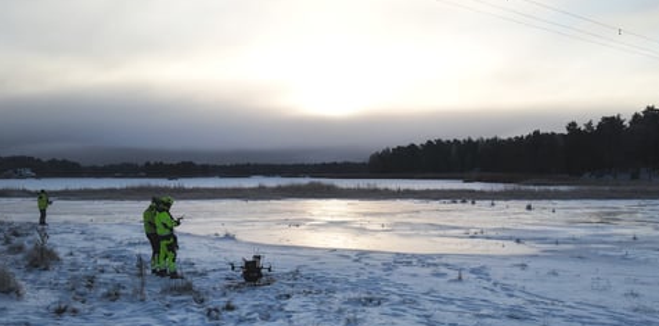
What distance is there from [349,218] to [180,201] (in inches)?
860

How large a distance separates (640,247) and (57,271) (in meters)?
14.5

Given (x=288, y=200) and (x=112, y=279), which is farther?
(x=288, y=200)

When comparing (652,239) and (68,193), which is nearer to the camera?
(652,239)

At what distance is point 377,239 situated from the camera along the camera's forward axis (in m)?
17.7

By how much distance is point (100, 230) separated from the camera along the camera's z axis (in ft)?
61.4

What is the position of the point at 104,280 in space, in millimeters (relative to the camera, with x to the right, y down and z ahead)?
(-3947, 2065, 9562)

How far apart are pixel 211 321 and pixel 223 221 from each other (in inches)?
726

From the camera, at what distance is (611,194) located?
46345 millimetres

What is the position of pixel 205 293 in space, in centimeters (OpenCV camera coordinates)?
(-198, 208, 868)

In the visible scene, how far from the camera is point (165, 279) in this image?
9.84 m

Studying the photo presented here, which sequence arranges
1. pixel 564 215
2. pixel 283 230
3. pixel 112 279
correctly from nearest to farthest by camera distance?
pixel 112 279 < pixel 283 230 < pixel 564 215

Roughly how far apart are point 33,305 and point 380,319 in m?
4.75

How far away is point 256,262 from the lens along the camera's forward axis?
9.53 meters

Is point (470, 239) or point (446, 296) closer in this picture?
point (446, 296)

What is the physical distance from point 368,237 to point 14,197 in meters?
45.8

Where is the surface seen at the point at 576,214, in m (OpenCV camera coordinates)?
(13.13, 2.72, 28.25)

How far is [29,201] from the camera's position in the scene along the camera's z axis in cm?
4457

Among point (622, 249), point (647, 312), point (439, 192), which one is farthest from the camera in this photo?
point (439, 192)

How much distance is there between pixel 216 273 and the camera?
34.7 ft

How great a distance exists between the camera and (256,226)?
72.9 ft

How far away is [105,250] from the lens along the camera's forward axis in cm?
1347

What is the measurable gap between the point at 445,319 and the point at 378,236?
1130cm
